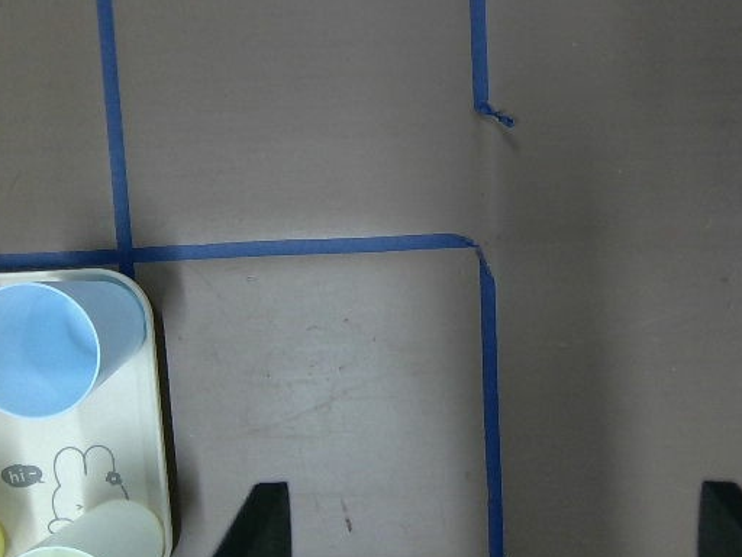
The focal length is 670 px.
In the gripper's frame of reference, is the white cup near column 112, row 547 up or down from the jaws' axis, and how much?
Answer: Go 14.3 centimeters down.
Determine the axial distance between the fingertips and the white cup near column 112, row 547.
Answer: Something like 22.2 centimeters.
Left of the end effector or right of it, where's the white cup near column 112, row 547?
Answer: Should be left.
